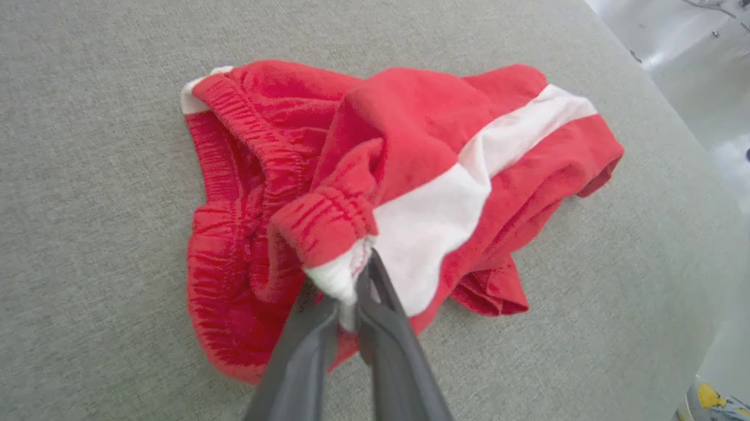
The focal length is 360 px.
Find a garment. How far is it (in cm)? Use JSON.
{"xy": [424, 141], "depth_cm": 11.6}
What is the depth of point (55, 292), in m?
0.13
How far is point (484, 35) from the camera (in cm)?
29.2
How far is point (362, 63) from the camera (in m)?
0.23
